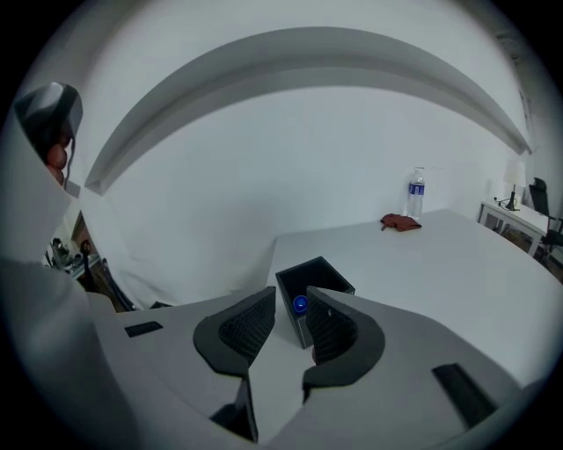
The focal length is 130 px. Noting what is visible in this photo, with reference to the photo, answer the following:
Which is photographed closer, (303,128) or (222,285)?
(303,128)

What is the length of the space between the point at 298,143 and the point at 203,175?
15.22 inches

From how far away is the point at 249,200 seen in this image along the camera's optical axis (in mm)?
514

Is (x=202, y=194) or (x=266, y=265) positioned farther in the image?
(x=266, y=265)

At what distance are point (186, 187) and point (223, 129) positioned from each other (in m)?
0.29

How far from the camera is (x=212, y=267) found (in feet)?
2.16

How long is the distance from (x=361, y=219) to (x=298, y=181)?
321 millimetres

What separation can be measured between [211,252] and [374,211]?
791 millimetres

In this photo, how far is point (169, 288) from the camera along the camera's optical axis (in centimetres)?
79.2

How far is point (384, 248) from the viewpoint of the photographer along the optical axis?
363 mm

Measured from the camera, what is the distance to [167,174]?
0.47 m

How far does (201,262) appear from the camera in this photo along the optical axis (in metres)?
0.65

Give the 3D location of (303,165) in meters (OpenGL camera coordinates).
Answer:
(0.073, 0.205, -0.455)

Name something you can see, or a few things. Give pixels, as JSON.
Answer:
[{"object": "holder", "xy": [316, 279]}]

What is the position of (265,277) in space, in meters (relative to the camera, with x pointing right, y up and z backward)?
(-0.092, -0.288, -0.663)

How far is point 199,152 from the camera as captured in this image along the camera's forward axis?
0.43 m

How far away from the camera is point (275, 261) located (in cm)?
41.7

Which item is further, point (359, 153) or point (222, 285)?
point (222, 285)
